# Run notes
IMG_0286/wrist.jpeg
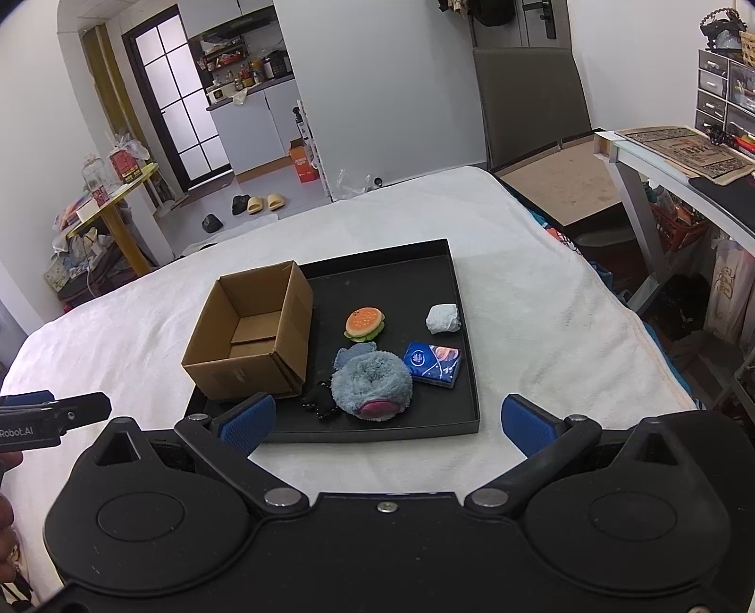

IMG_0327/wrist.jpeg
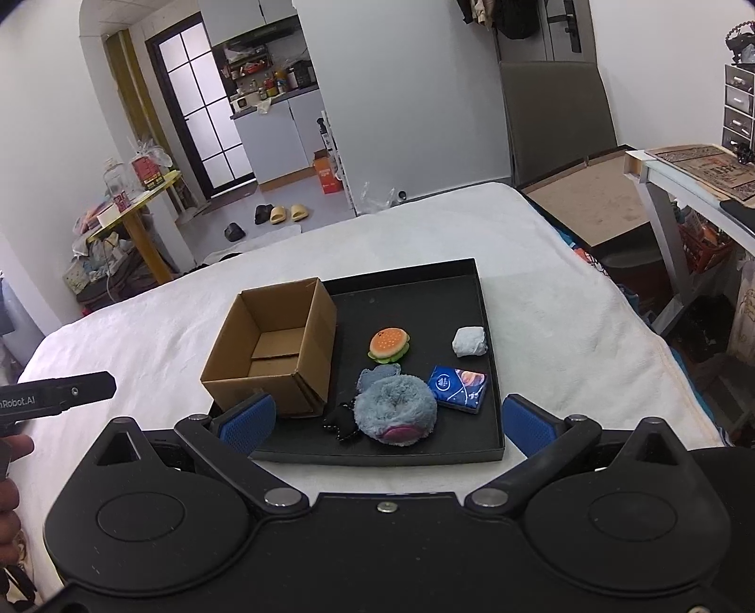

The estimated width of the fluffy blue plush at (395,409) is 10 cm.
